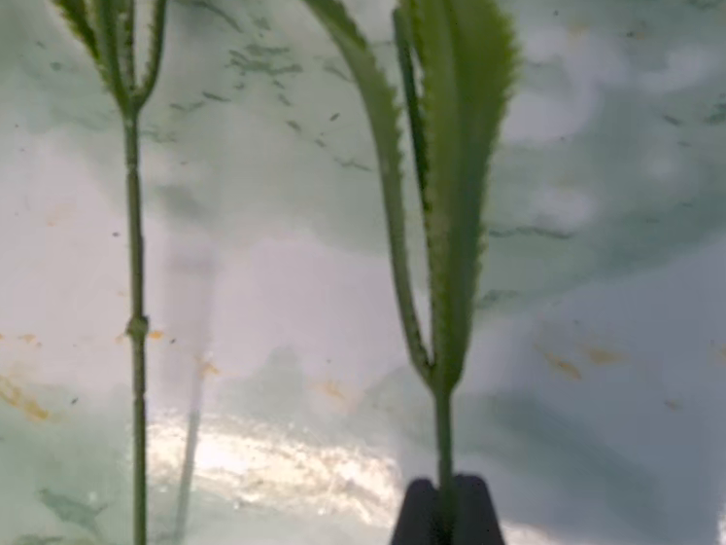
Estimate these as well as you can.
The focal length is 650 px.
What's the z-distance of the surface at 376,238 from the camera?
117 millimeters
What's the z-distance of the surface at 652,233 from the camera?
105 millimeters
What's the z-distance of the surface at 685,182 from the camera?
102 millimeters
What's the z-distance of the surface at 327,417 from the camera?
128 millimeters
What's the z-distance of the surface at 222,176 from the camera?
122 millimeters
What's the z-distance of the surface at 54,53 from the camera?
125 millimeters
